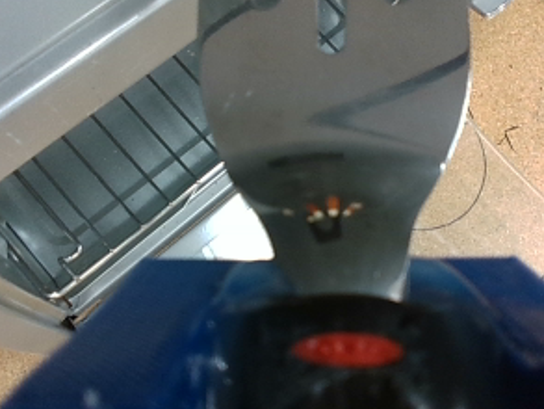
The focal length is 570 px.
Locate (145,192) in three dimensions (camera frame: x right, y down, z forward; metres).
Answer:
(-0.064, -0.006, 0.290)

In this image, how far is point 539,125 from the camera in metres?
0.468

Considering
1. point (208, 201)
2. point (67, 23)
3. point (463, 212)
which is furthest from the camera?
point (463, 212)

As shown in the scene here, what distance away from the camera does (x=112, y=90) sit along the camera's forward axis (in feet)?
0.652

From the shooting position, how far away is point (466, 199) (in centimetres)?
44.5

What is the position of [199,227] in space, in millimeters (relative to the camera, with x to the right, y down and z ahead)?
(-44, 14, 347)

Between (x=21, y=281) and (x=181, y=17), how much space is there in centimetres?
13.9

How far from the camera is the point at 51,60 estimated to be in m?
0.181

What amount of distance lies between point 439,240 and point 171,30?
300mm

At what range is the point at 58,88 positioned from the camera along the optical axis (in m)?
0.184

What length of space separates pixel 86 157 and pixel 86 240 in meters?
0.043

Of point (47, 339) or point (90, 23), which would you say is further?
point (47, 339)

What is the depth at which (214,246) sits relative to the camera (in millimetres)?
350

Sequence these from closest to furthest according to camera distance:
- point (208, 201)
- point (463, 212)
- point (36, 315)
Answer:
point (36, 315) → point (208, 201) → point (463, 212)

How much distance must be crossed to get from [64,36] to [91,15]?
1.1 centimetres

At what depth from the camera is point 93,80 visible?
0.625 feet

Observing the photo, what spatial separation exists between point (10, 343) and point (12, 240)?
4.9cm

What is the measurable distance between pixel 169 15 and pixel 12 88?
56 mm

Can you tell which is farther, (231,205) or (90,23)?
(231,205)

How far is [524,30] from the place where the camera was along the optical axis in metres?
0.490

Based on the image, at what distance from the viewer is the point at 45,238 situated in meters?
0.284

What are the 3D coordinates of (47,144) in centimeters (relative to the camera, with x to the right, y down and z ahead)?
(-7.6, -2.0, 19.5)

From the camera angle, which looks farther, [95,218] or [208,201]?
[208,201]
